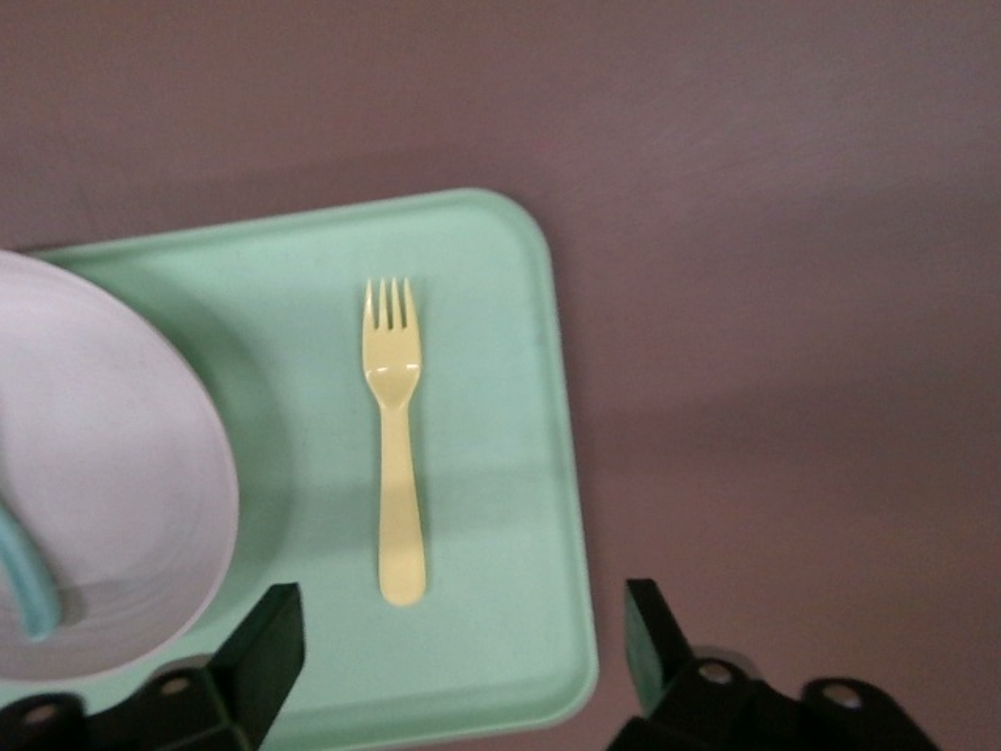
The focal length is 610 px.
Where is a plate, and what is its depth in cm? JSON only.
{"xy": [111, 470], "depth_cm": 27.5}
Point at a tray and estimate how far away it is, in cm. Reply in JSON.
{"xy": [501, 470], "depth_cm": 28.5}
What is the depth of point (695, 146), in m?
0.255
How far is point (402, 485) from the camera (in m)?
0.282
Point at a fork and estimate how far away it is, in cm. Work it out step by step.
Location: (394, 446)
Edge pixels: (387, 279), (409, 605)
Apparent size = √((409 − 387)² + (605 − 279)²) = 327 px
True size ≈ 15.9 cm
Depth = focal length × true size ÷ apparent size = 610 × 15.9 ÷ 327 = 29.7 cm
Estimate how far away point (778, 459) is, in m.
0.290
